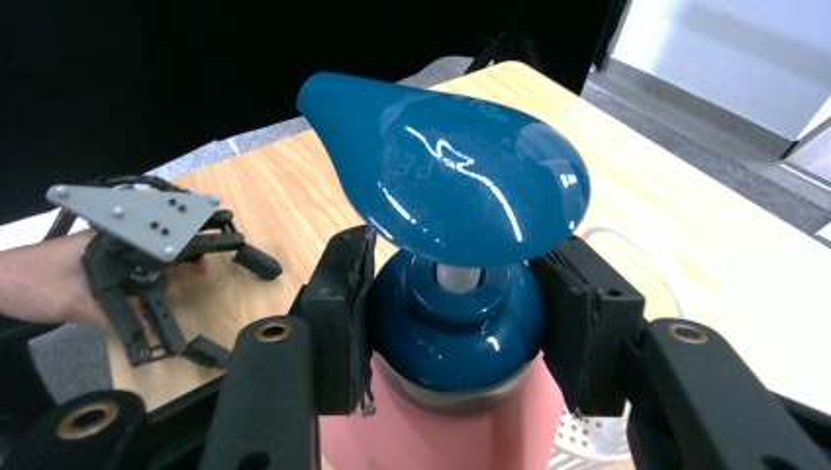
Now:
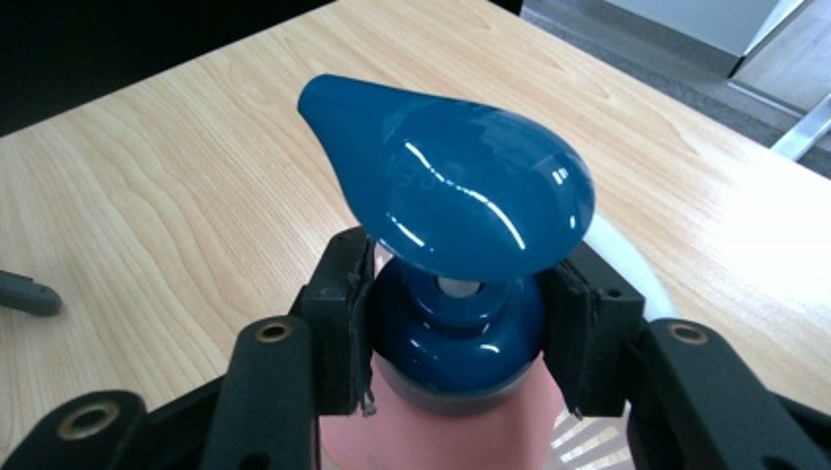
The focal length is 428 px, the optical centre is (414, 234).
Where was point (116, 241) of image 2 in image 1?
[305, 238]
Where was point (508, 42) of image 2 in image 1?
[582, 123]
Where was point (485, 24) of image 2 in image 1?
[564, 108]
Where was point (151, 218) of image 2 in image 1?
[328, 225]
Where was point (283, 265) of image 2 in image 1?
hidden
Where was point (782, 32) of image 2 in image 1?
out of view
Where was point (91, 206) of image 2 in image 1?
[286, 213]
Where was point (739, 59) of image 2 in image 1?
[792, 143]
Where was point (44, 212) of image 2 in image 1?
[255, 213]
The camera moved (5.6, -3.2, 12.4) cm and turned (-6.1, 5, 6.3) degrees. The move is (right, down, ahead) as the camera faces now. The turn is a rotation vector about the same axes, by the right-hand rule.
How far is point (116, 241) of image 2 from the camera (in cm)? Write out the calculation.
Same point in image 1: (305, 238)
Lens distortion: small
Corrected for the turn = (305, 238) rotated by (6.1, -5, -6.3) degrees = (262, 206)
Disparity in x = 262 - 116 = 146 px
Pixels from centre = 262 - 414 = -152 px
Depth = (focal length · move right - pixels from centre · move ahead) / disparity = (428 · 5.6 - (-152) · 12.4) / 146 = (2396.8 - (-1884.8)) / 146 = 4281.6 / 146 = 29.3 cm
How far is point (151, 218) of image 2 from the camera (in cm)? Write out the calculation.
Same point in image 1: (328, 225)
Lens distortion: small
Corrected for the turn = (328, 225) rotated by (6.1, -5, -6.3) degrees = (285, 190)
Disparity in x = 285 - 151 = 134 px
Pixels from centre = 285 - 414 = -129 px
Depth = (focal length · move right - pixels from centre · move ahead) / disparity = (428 · 5.6 - (-129) · 12.4) / 134 = (2396.8 - (-1599.6)) / 134 = 3996.4 / 134 = 29.8 cm
